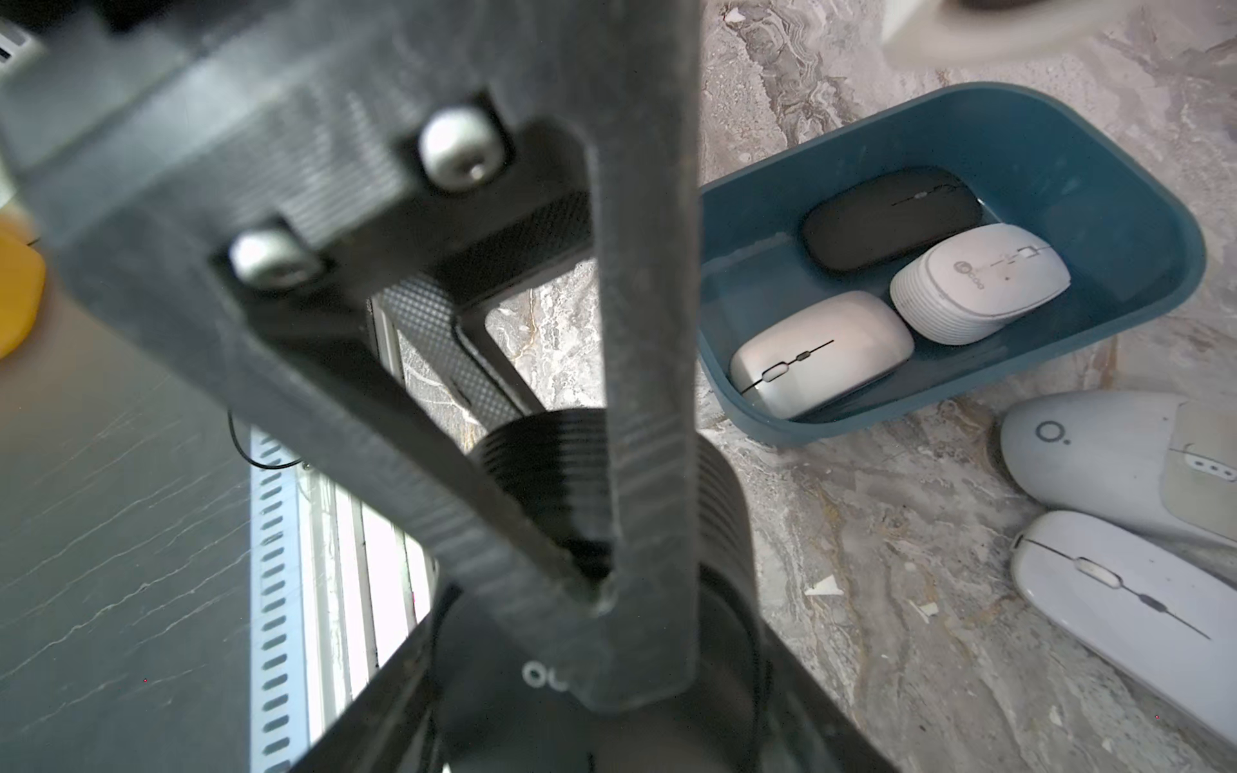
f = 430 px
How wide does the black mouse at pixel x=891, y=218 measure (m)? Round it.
0.06 m

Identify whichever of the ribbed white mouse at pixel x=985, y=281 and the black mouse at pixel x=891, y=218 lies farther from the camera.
the black mouse

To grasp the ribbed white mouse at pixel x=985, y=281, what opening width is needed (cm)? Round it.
6 cm

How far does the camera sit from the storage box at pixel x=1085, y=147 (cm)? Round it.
24 cm

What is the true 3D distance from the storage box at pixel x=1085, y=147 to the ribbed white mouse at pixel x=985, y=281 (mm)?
82 mm

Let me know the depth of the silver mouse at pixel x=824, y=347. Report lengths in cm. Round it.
26 cm

